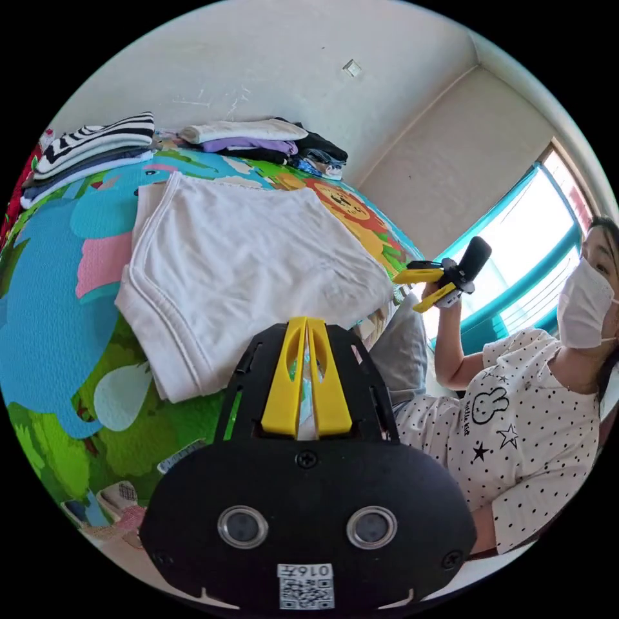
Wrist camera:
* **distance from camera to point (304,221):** 0.336 meters
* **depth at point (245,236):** 0.235 meters
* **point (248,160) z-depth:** 0.488 meters
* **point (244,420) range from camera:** 0.061 meters
